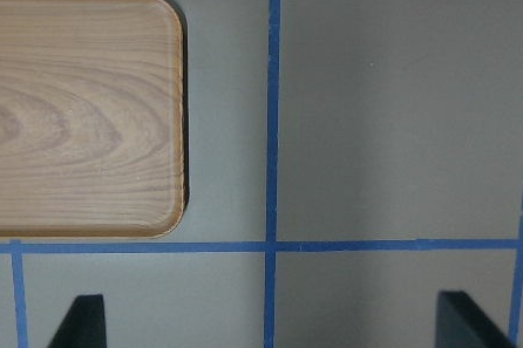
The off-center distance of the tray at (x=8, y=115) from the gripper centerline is 20.8 centimeters to the left.
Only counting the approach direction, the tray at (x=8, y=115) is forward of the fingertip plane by 33.5 centimeters.
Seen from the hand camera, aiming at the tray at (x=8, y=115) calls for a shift up.
